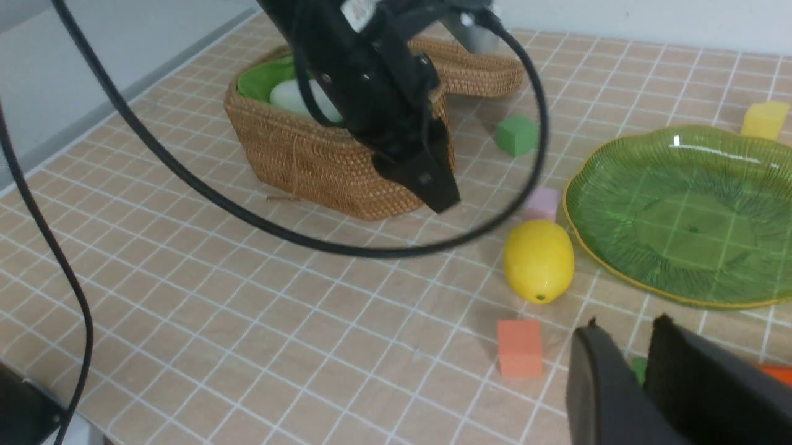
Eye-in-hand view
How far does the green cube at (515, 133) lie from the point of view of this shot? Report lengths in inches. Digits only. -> 26.6
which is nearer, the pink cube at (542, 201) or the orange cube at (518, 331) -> orange cube
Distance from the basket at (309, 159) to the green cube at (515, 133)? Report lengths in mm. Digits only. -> 247
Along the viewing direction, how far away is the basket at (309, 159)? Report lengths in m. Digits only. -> 0.623
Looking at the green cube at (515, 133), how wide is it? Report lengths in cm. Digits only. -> 5.1
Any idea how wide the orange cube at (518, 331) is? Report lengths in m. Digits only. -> 0.035
